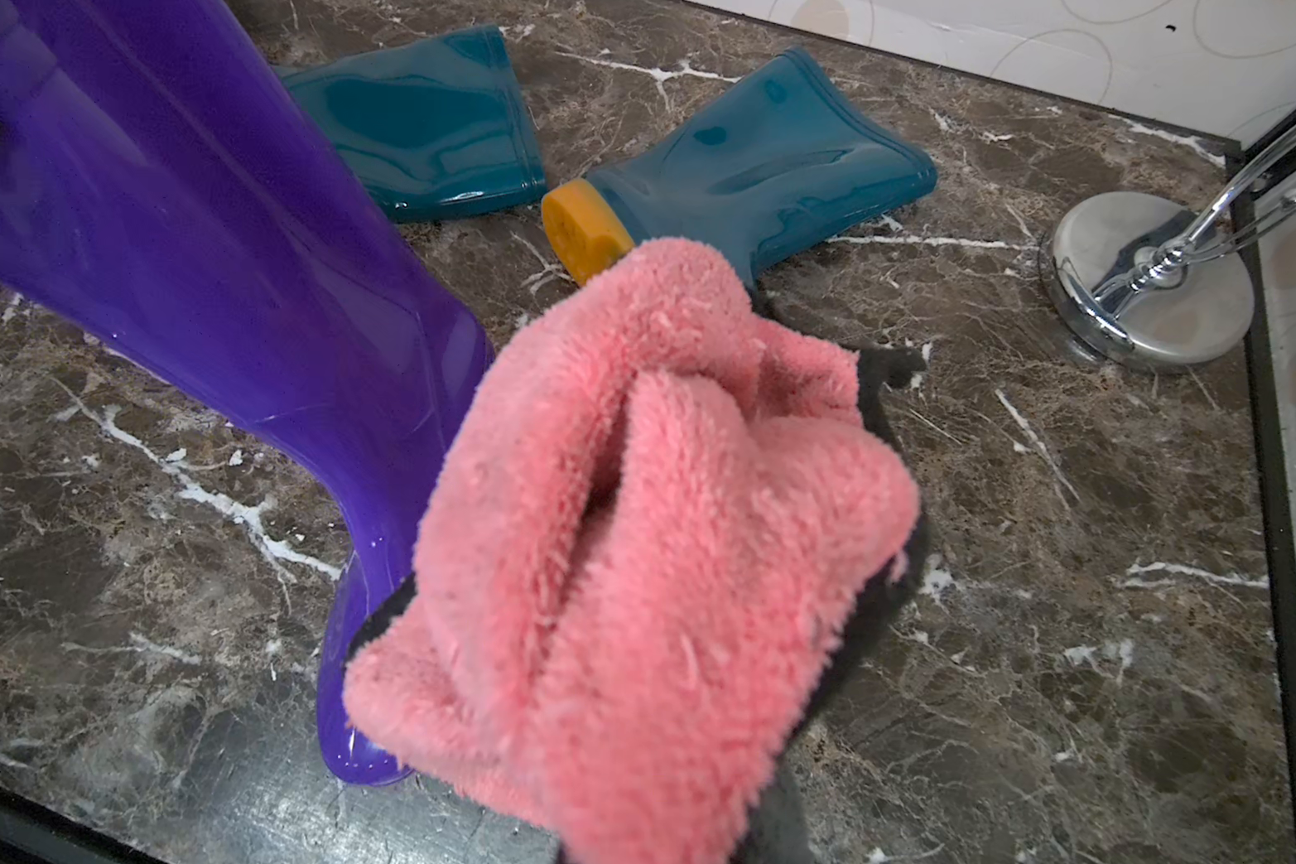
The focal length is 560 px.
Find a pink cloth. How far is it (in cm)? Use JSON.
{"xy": [672, 509], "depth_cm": 6.8}
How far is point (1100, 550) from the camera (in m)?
0.36
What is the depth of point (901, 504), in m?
0.08
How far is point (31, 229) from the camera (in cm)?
13.2
